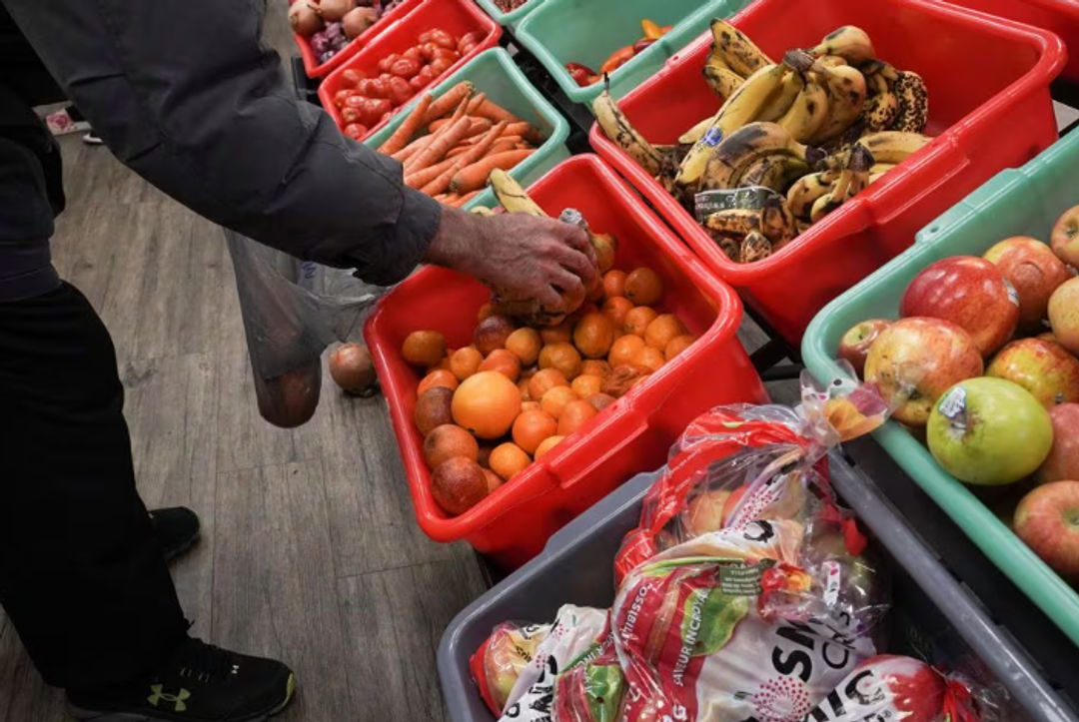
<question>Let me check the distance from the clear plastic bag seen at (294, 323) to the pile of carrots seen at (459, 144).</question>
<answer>Approx. 1.9 ft.</answer>
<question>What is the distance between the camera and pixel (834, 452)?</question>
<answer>Approx. 4.4 ft.</answer>
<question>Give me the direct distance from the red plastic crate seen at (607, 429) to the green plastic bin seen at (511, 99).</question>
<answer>Approx. 3.5 ft.</answer>
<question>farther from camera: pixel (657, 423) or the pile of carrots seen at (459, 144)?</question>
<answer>The pile of carrots seen at (459, 144).</answer>
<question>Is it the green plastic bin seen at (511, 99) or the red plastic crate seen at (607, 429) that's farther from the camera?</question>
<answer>The green plastic bin.</answer>
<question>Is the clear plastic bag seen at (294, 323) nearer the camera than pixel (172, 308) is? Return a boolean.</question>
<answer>True</answer>
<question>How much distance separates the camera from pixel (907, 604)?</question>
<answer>Approx. 4.3 ft.</answer>
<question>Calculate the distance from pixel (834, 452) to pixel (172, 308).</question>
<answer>Approx. 6.5 ft.</answer>
